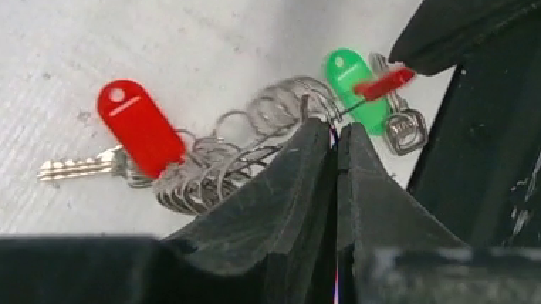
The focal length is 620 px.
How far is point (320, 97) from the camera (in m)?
0.305
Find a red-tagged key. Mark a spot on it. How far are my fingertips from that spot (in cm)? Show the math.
Where the fingertips would meet: at (336, 133), depth ≈ 14.9 cm
Red-tagged key: at (128, 111), depth ≈ 26.8 cm
Forward = object depth − fingertip depth = 26.8 − 14.9 = 11.9 cm
Right of the fingertips ≈ -9.5 cm
Down from the fingertips ≈ 0.4 cm
Distance = √(forward² + right² + down²) = √(11.9² + (-9.5)² + 0.4²) = 15.2 cm
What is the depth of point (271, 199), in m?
0.093
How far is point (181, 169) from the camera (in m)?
0.270
